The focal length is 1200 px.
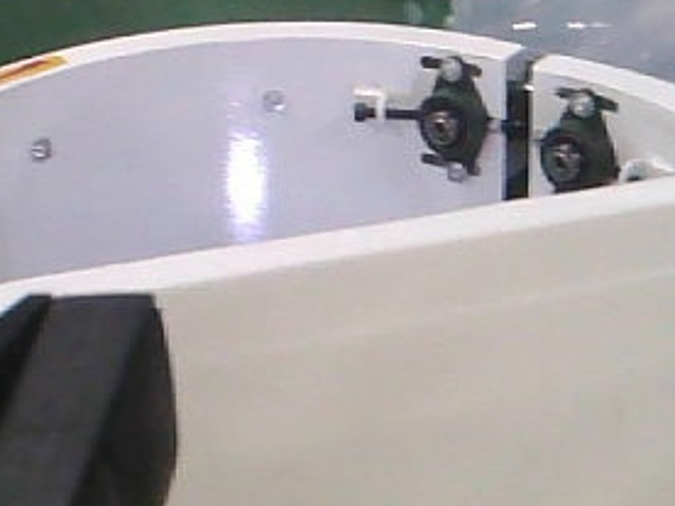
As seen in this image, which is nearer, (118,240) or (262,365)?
(262,365)

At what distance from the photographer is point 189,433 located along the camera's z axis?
30.1 cm

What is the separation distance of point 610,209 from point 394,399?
0.07m

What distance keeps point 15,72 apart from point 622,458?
0.72m

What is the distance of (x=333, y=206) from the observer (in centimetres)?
106.8

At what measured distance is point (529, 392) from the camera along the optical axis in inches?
12.78

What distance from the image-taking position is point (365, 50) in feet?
3.35

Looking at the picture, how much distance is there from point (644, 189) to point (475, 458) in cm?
8.4

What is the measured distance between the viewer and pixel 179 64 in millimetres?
1013

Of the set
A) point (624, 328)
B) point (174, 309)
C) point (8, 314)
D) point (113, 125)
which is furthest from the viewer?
point (113, 125)

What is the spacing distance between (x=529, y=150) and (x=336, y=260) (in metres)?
0.71

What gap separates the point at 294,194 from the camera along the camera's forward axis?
1069 mm

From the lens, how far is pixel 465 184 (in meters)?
1.03

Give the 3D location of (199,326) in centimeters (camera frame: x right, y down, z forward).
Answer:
(-3.2, 1.7, 29.1)

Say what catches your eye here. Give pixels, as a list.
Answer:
- white hub ring [172,147]

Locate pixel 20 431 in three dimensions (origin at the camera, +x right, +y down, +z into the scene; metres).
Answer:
(-0.027, 0.015, 0.109)

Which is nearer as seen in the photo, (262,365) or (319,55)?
(262,365)

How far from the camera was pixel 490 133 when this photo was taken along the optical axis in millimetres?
999
